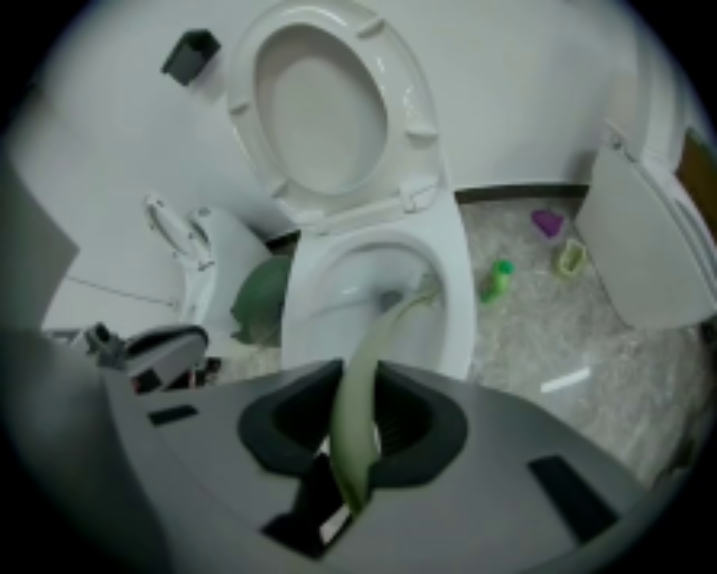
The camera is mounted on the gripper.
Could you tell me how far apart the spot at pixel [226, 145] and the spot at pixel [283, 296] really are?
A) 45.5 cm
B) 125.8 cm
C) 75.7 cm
C
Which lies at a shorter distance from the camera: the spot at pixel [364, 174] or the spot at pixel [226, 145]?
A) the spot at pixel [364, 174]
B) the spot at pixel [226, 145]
A
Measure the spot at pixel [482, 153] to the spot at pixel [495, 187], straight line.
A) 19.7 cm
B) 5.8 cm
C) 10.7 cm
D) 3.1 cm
A
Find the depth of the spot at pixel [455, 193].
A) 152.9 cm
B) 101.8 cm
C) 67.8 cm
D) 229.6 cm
C
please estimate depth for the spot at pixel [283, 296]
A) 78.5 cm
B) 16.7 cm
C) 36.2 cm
A
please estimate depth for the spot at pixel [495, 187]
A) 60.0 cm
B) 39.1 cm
A
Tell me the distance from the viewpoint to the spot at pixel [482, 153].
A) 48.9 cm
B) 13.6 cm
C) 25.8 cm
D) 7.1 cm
A
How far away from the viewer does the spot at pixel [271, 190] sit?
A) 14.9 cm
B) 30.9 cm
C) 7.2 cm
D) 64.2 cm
B
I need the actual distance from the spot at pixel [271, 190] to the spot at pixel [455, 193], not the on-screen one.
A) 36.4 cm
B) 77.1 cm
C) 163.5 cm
B
